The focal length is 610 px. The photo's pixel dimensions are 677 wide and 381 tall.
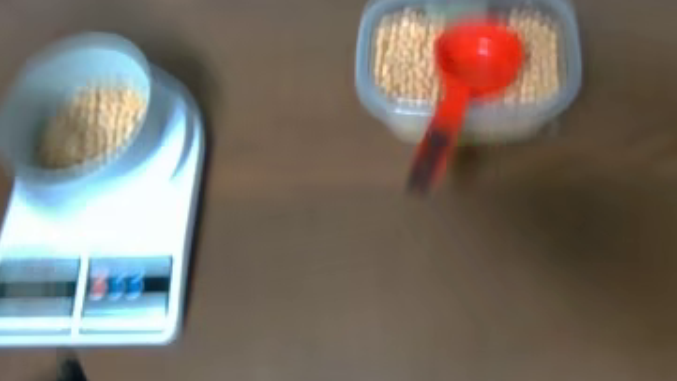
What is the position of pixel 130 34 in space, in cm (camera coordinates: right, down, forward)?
(-19.7, -14.9, 59.2)

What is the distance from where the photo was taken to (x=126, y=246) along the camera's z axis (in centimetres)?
46.9

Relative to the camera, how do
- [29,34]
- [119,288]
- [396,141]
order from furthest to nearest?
1. [29,34]
2. [396,141]
3. [119,288]

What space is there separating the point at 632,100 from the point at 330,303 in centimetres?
28.6

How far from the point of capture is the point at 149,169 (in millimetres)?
475

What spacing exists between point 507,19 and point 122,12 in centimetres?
37.2

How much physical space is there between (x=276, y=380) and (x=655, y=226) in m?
0.291

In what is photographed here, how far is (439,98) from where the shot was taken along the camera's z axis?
0.430 metres

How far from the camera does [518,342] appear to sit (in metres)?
0.408

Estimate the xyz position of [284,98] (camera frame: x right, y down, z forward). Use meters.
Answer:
(-0.046, -0.079, 0.529)

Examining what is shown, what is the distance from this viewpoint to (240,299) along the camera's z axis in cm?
45.8

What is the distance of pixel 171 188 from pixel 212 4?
208 millimetres

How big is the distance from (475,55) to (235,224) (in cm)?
22.5

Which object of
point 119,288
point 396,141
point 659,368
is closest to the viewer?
point 659,368

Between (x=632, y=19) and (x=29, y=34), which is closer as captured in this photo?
(x=632, y=19)

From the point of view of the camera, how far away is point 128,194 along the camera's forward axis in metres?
0.473

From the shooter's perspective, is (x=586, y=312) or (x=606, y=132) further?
(x=606, y=132)

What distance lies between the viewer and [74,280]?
0.468 metres

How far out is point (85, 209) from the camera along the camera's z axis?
1.566 ft

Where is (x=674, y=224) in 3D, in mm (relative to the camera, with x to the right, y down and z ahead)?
(242, 24, 422)

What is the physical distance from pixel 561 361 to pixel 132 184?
334mm

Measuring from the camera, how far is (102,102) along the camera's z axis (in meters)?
0.495

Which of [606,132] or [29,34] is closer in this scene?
[606,132]
